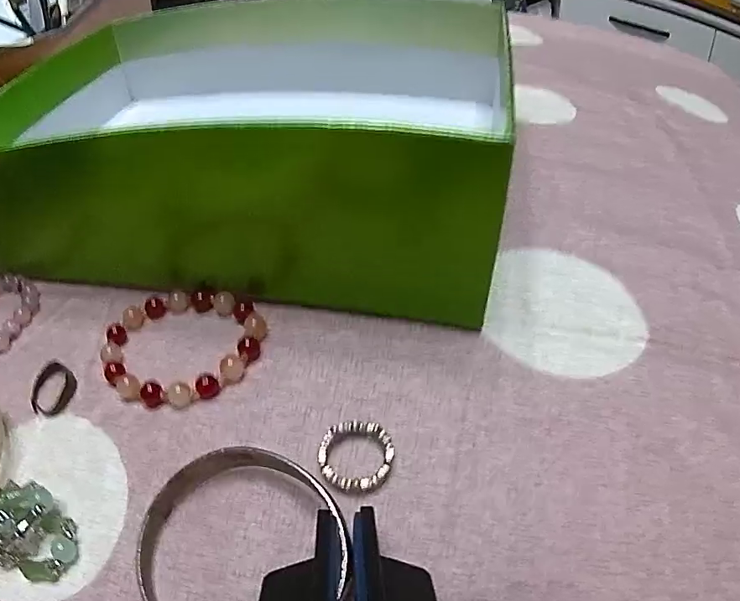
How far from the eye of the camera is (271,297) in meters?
0.187

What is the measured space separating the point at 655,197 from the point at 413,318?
169 millimetres

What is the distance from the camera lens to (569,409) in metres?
0.154

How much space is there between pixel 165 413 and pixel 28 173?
10.8 cm

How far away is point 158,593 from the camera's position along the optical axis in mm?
114

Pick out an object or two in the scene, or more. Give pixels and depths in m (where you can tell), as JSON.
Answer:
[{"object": "silver bangle", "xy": [221, 528]}, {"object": "small beaded ring", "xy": [355, 455]}, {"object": "green box", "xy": [221, 217], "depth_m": 0.163}, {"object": "small dark ring", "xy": [52, 387]}]

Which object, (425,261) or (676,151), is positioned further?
(676,151)

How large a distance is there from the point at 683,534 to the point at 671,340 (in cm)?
7.9

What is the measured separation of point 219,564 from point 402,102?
0.283m

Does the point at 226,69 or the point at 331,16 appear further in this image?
the point at 226,69

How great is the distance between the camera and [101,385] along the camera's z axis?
0.541 feet

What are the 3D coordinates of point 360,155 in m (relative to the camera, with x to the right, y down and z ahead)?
(-0.002, -0.040, 0.137)

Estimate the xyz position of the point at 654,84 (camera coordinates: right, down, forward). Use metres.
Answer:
(0.258, -0.210, 0.394)

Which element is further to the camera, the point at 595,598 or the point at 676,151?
the point at 676,151

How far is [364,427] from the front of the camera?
149mm

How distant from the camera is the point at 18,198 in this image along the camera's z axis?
17.1 centimetres

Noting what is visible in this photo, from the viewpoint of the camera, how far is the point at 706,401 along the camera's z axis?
0.155m

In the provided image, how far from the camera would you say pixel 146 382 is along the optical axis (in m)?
0.158
